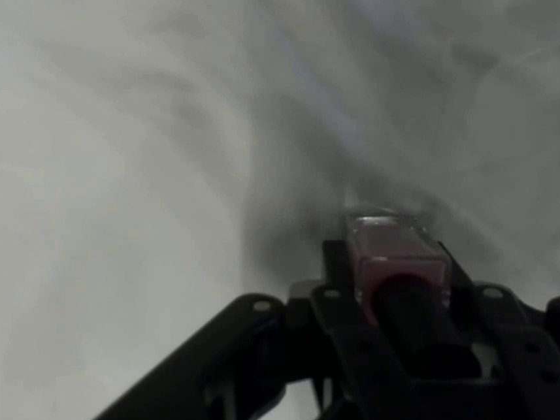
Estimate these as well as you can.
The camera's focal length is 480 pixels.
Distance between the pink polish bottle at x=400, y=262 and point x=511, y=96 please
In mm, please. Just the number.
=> 72
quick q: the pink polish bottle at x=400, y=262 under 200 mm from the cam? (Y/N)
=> Y
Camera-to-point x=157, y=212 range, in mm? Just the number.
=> 182
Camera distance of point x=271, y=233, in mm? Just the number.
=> 180
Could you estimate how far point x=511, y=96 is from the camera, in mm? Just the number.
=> 158
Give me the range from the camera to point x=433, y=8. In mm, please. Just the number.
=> 153
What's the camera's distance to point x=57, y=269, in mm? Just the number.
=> 194
